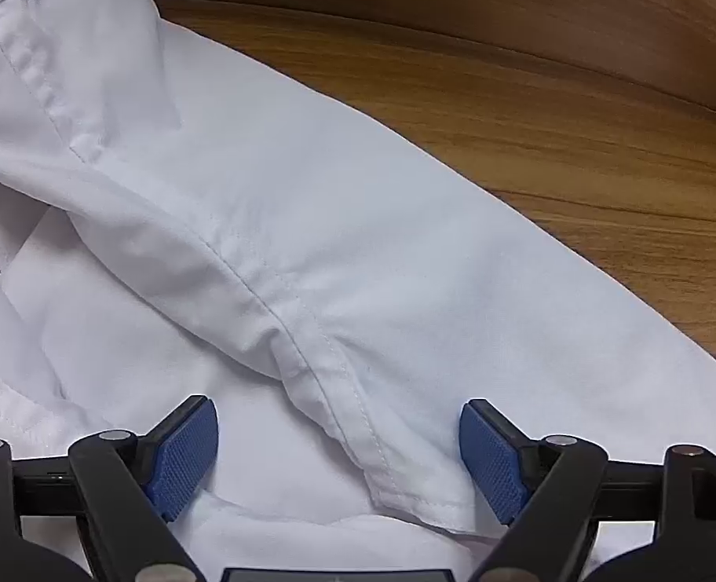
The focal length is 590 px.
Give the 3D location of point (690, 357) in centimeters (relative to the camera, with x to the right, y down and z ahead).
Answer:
(13.5, 2.8, 21.1)

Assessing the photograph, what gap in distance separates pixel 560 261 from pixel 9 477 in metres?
0.183

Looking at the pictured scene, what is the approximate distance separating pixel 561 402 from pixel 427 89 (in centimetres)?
16.3

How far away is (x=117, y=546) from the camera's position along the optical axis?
6.6cm

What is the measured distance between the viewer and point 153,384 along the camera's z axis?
0.153 meters

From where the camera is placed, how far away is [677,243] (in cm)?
28.5

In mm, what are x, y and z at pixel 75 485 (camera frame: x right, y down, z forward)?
(-46, 32, 84)

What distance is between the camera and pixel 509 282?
191 mm

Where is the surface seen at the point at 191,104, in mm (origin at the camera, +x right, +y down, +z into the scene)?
(-60, -67, 200)

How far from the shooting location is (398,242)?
0.184m

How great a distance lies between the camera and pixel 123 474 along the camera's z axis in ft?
0.274

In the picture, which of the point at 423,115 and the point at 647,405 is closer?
the point at 647,405

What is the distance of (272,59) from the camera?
0.244 m

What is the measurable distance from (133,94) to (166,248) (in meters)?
0.067

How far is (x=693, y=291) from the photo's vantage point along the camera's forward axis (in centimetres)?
27.4

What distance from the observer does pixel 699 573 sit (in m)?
0.059

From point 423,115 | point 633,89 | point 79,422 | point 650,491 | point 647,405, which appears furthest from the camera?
point 633,89

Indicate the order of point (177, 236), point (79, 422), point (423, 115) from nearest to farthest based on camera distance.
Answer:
point (79, 422), point (177, 236), point (423, 115)

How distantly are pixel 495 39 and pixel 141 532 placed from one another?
31.2 centimetres

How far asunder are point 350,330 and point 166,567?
10.6 centimetres

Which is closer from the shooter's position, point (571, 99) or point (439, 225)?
point (439, 225)

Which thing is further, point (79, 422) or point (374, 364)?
point (374, 364)

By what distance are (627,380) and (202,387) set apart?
146mm
